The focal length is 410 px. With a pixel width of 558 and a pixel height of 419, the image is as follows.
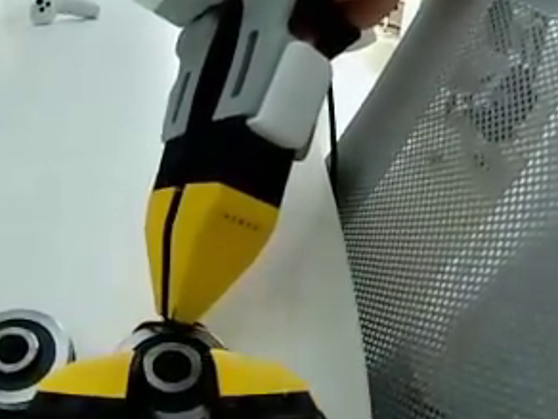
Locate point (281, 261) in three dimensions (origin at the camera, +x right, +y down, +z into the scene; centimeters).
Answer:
(0.2, 2.5, 20.0)

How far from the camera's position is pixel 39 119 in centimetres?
28.1

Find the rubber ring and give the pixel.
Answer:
[172,337]

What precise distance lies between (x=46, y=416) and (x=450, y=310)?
169mm

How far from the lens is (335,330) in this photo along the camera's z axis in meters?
0.170

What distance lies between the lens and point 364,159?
26.6cm

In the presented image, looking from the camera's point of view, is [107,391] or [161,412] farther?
[161,412]

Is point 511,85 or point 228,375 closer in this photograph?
point 228,375

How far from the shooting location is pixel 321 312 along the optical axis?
0.177 meters

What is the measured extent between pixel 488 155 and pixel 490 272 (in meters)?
0.058

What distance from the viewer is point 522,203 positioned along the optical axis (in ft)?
0.532

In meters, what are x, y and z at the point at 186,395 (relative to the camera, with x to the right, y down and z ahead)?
(-0.027, 0.060, 0.118)

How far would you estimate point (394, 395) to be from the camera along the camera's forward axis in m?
0.175

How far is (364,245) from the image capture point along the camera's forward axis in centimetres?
23.9

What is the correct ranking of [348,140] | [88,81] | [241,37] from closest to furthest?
[241,37], [348,140], [88,81]

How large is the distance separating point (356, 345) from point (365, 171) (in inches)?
5.06

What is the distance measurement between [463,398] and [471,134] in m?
0.129

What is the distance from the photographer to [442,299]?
0.600 feet
